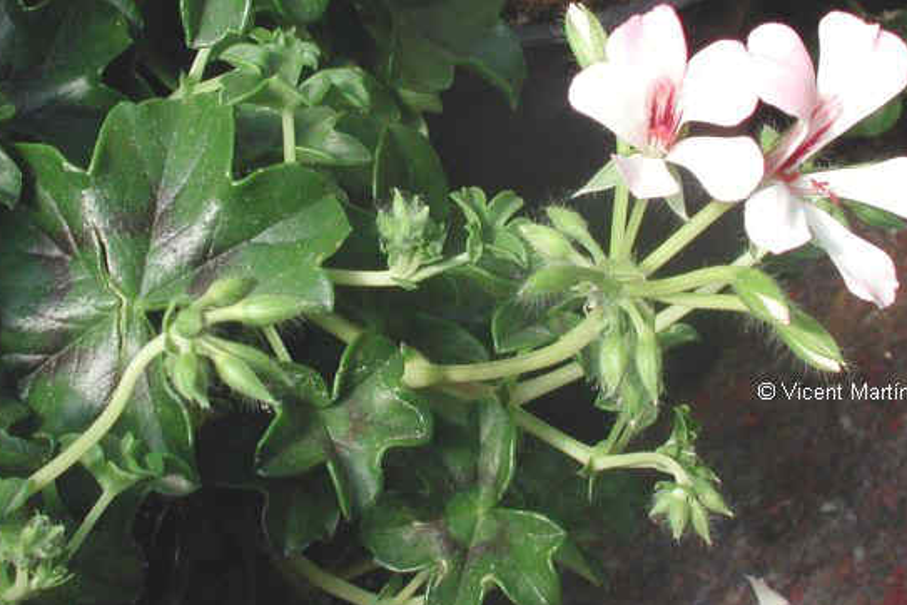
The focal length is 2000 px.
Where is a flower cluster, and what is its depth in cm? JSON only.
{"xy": [737, 162], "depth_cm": 33.5}
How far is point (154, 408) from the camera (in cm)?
36.5
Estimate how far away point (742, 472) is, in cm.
60.2
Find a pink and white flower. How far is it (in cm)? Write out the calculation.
Location: (817, 122)
Edges: (824, 19), (854, 293)
Span in the image = √((854 - 824)² + (293 - 19)²) = 276 px
Physical span ≈ 4.8 cm
Depth = focal length · physical span / span in the image = 2000 · 4.8 / 276 = 34.8 cm
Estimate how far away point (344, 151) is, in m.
0.379
